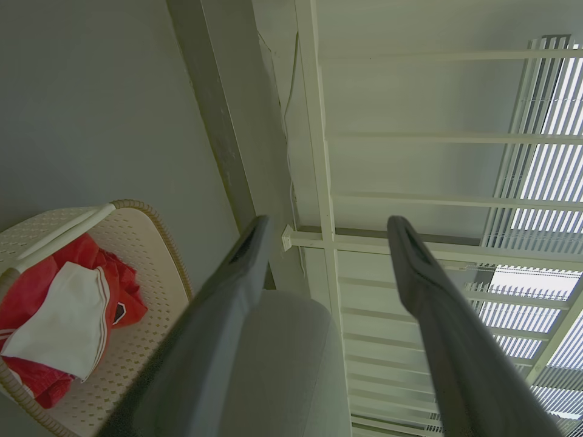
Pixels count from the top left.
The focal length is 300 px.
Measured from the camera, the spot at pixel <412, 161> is 101.0 cm away.
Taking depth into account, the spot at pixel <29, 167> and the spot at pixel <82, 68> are 16.5 cm apart.
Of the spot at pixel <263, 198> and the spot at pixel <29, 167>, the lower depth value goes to the spot at pixel <29, 167>.
